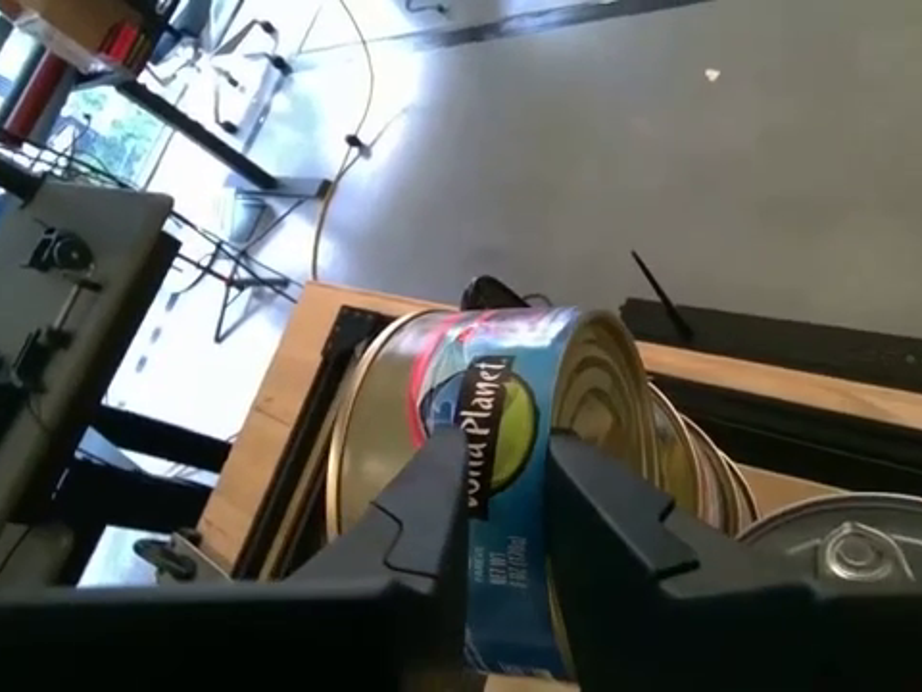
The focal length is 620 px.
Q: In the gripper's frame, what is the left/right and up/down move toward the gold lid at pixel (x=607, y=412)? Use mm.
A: 20 to the right, then 1 up
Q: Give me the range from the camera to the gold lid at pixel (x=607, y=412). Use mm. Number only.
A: 122
